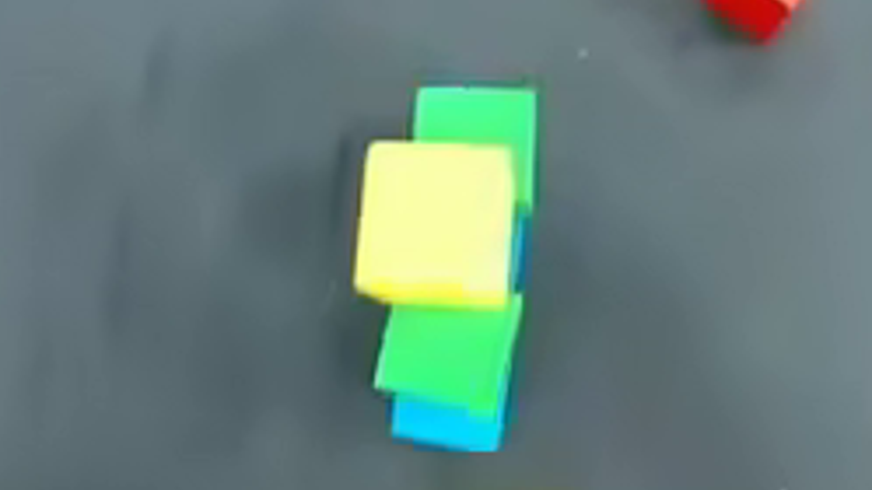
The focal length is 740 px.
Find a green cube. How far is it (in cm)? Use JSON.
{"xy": [443, 355], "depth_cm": 17.7}
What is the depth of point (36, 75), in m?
0.254
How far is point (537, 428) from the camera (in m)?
0.232
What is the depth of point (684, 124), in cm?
24.0
